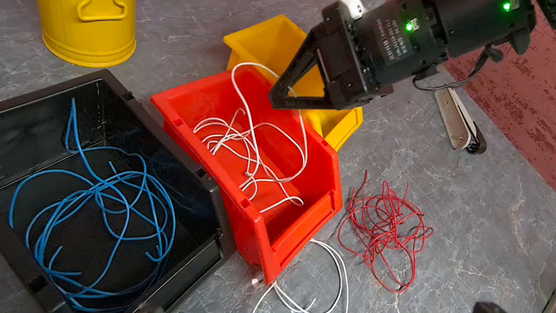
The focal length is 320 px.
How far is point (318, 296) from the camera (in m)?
0.32
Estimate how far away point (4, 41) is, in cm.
33.9
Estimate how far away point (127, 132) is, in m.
0.29
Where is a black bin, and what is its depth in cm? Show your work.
Pixel: (12, 111)
Endpoints: (8, 99), (174, 305)
Size in the image = sqrt((174 - 8)^2 + (305 - 99)^2) = 265 px
Physical size: about 18.2 cm
Depth = focal length * physical size / size in the image = 320 * 18.2 / 265 = 22.0 cm
